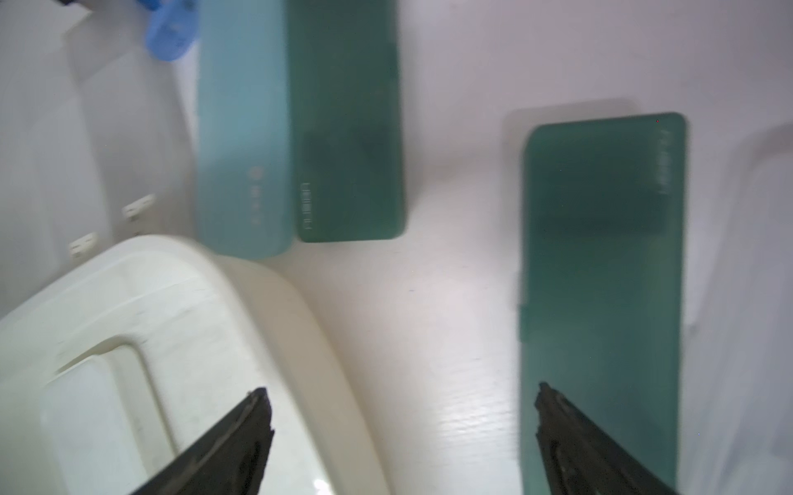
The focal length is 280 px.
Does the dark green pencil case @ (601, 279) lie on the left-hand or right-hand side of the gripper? Right
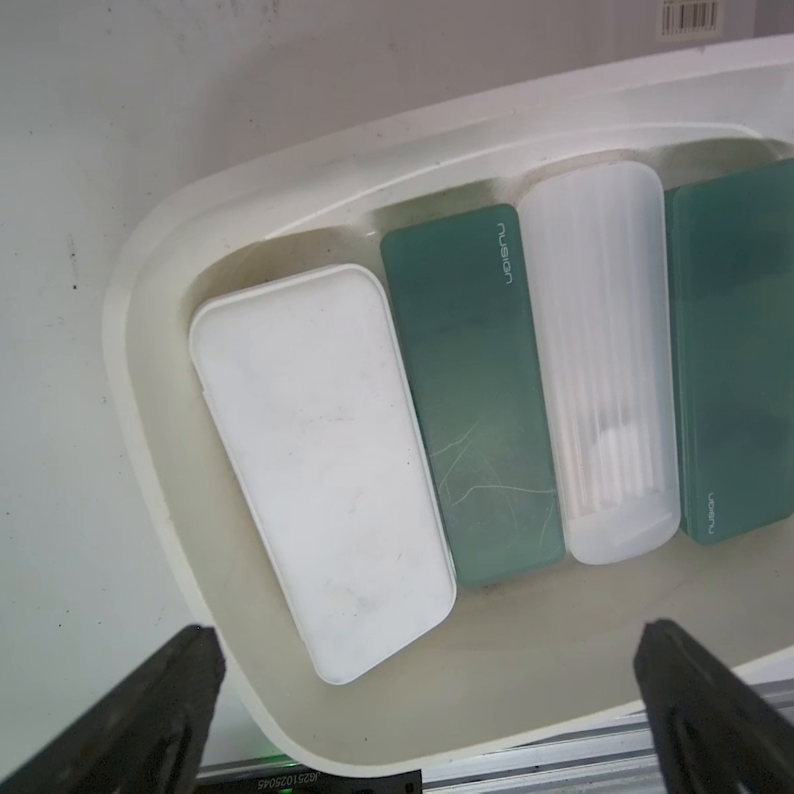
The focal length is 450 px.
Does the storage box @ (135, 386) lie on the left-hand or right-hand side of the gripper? Left
